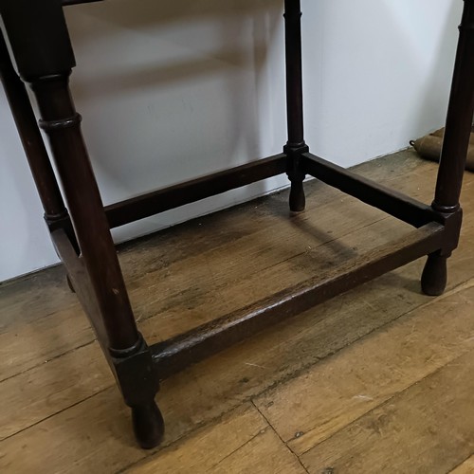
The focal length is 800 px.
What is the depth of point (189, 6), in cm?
171.8
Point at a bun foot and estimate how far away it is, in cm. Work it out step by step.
Location: (148, 425)
Edges: (145, 405), (151, 448)
Apparent size = √((151 − 145)² + (448 − 405)²) = 43 px
Physical size ≈ 7.0 cm
Depth = focal length × physical size / apparent size = 800 × 7.0 / 43 = 130.2 cm
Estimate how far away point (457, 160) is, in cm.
143.7
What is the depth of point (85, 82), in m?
1.661
